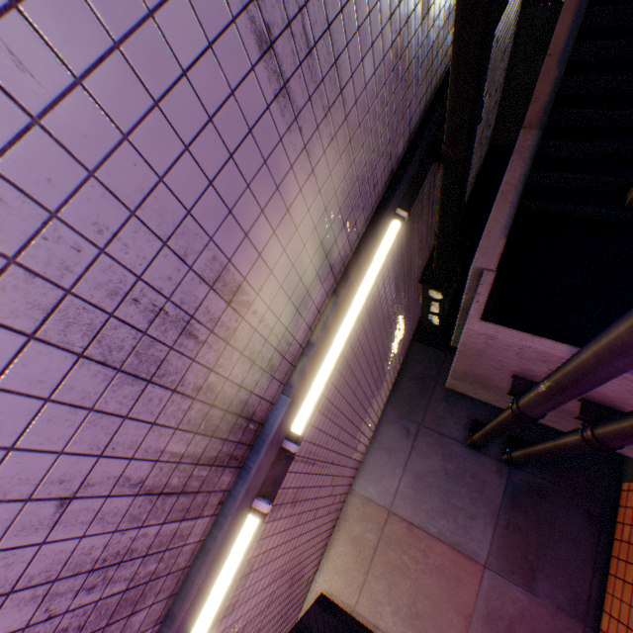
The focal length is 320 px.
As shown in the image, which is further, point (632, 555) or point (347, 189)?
point (632, 555)

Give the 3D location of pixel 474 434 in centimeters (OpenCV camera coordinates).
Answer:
(236, 177, 474)

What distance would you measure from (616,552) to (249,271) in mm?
6185

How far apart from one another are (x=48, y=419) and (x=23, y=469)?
142mm

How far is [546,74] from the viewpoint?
3412 mm

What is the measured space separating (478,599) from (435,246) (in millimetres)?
5118

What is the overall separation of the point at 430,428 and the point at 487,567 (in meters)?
2.03

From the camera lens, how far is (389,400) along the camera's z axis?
20.1 ft

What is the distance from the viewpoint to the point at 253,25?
3.53 feet

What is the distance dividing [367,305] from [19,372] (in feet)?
8.92

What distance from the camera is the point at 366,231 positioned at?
2.51 meters

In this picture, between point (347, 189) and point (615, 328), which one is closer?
point (615, 328)

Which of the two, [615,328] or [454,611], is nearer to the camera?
[615,328]

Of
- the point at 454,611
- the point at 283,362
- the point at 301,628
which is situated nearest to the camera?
the point at 283,362

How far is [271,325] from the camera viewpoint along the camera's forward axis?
5.74 feet

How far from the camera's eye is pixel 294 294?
1.86 metres

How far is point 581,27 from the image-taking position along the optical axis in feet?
13.4

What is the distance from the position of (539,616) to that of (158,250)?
21.3ft

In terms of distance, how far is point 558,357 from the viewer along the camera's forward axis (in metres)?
2.51

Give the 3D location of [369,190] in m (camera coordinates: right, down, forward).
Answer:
(0.39, -0.94, 2.36)

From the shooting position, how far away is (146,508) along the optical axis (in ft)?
4.38

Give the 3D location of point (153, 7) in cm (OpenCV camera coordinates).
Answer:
(-42, -79, 81)

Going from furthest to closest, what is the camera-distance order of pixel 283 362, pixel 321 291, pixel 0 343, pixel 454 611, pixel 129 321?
pixel 454 611 → pixel 321 291 → pixel 283 362 → pixel 129 321 → pixel 0 343
